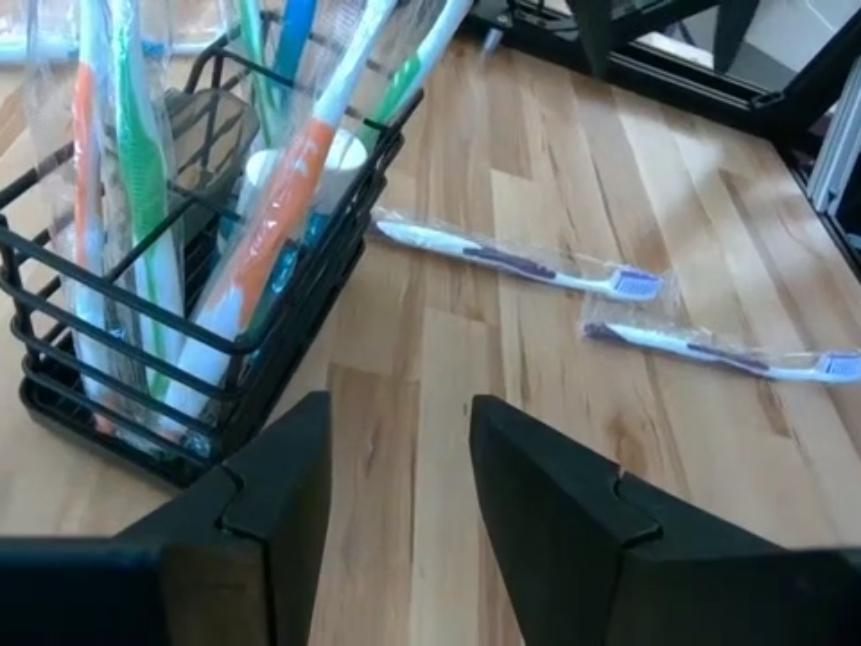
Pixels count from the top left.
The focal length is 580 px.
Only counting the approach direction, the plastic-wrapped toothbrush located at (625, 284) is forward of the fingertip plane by 23.5 cm.
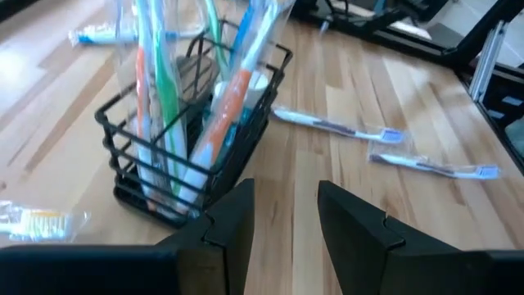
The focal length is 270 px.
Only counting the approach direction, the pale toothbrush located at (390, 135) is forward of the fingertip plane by 23.6 cm.
